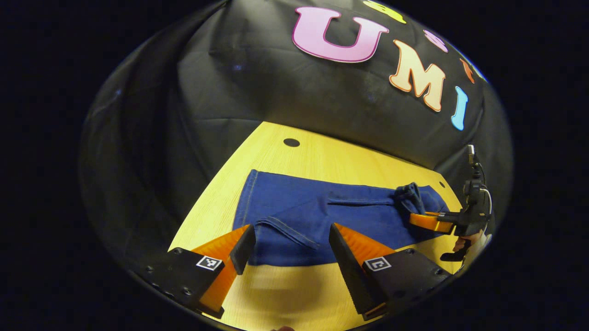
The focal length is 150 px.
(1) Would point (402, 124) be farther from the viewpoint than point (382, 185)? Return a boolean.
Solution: True
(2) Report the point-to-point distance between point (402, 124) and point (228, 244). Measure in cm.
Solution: About 64.7 cm.
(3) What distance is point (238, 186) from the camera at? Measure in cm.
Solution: About 26.6 cm.
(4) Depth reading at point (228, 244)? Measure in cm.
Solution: About 9.4 cm.
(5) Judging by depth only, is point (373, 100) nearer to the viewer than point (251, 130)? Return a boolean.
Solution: True
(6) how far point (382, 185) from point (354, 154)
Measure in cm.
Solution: About 16.7 cm.
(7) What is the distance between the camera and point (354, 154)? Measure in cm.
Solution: About 47.9 cm.
